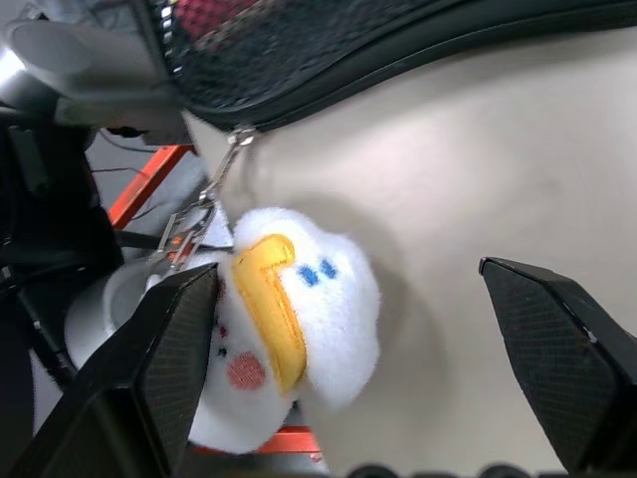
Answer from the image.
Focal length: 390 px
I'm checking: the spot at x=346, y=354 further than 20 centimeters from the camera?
no

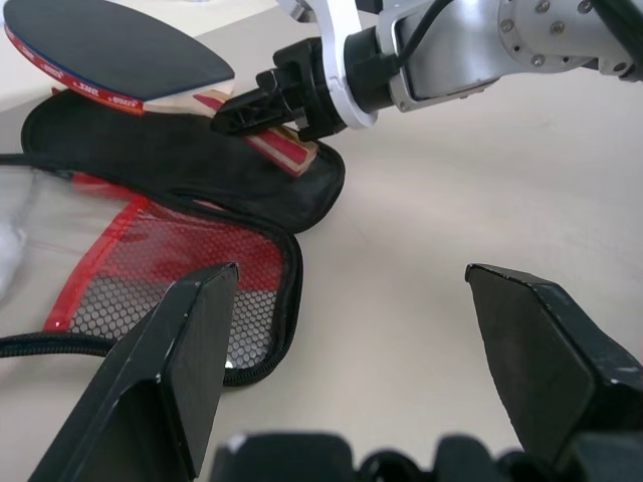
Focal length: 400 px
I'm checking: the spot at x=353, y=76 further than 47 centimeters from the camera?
no

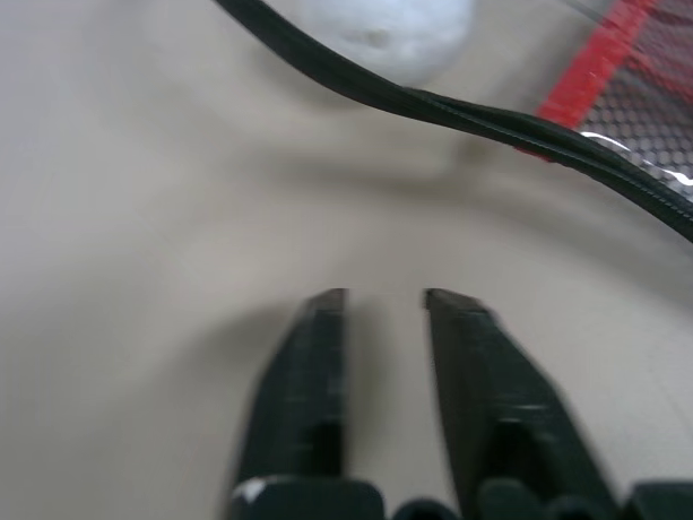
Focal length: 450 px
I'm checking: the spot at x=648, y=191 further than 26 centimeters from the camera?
no

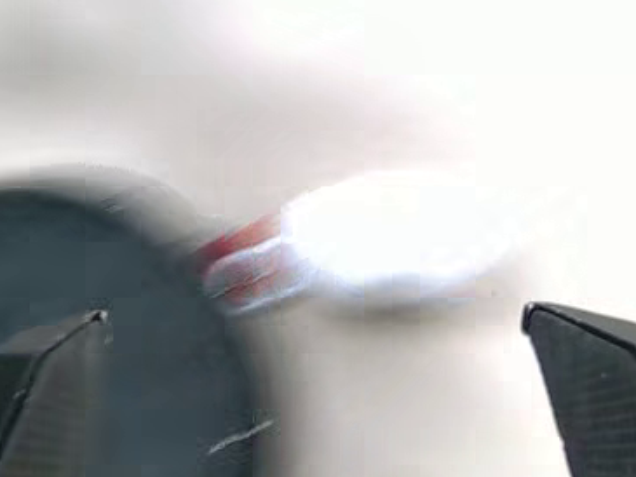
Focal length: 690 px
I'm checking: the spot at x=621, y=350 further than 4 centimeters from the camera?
yes

